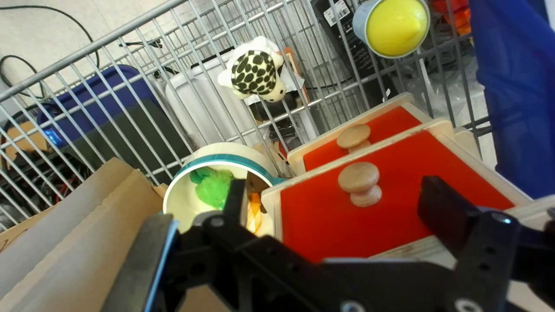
Planning a pinch grasp on the round wooden knob: how wide is it?
A: 91 millimetres B: 23 millimetres C: 181 millimetres D: 46 millimetres
B: 23 millimetres

Say which is more distant from the camera: the round wooden knob or the green-and-white bowl.
A: the round wooden knob B: the green-and-white bowl
B: the green-and-white bowl

How far is the round wooden knob @ (359, 177) from the green-and-white bowl @ (233, 152)?
A: 160 millimetres B: 107 millimetres C: 360 millimetres D: 240 millimetres
A: 160 millimetres

